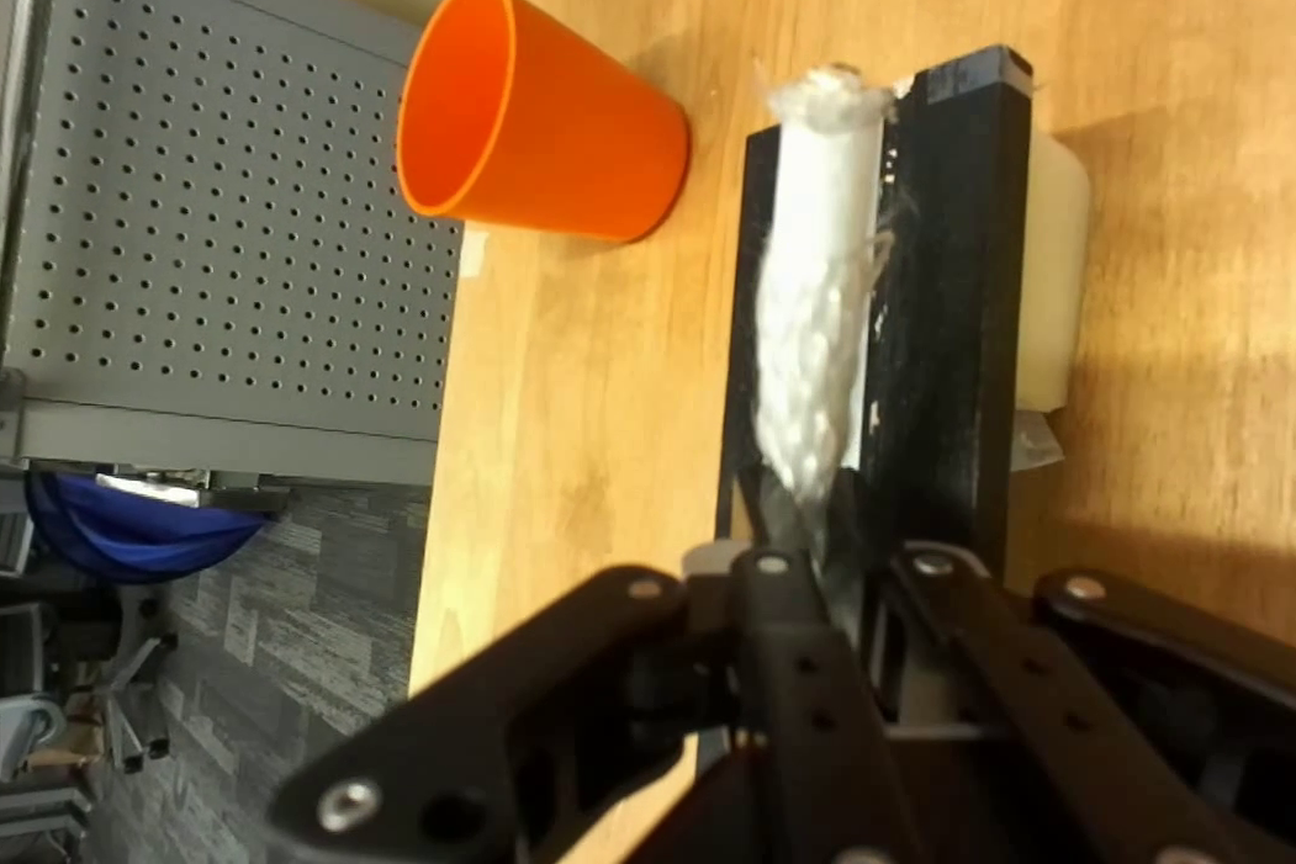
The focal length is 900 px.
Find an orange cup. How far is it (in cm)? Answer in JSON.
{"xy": [543, 141], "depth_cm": 28.2}
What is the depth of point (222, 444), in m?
0.888
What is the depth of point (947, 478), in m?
0.171
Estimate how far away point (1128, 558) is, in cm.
19.9
